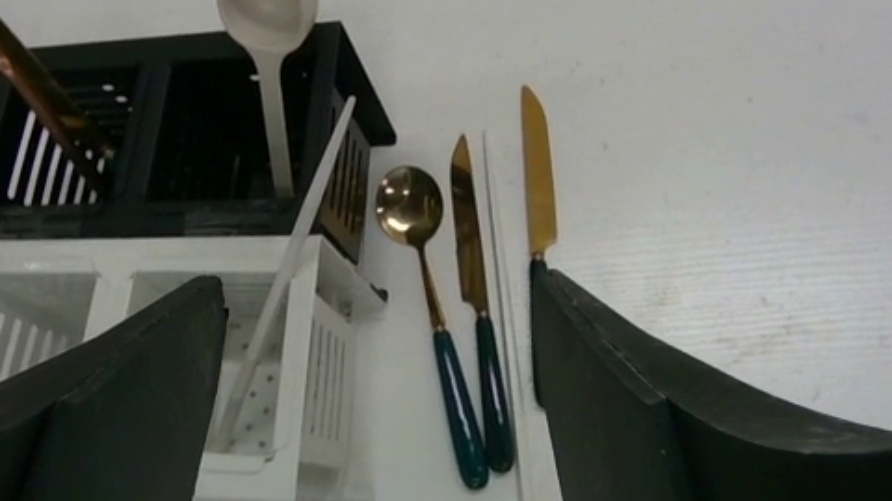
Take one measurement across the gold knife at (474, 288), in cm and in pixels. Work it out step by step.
Real size ≈ 18.7 cm
Edge pixels: (453, 148), (503, 471)
Size in pixels = √((503 − 453)² + (471 − 148)²) = 327 px
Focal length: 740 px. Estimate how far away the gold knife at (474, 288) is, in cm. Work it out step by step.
Depth = focal length × real size / size in pixels = 740 × 18.7 / 327 = 42.3 cm
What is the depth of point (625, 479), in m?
0.086
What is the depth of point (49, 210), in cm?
34.1
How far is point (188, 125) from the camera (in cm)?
37.2
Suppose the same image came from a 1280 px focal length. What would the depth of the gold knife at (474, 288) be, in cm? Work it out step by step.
Depth = focal length × real size / size in pixels = 1280 × 18.7 / 327 = 73.2 cm
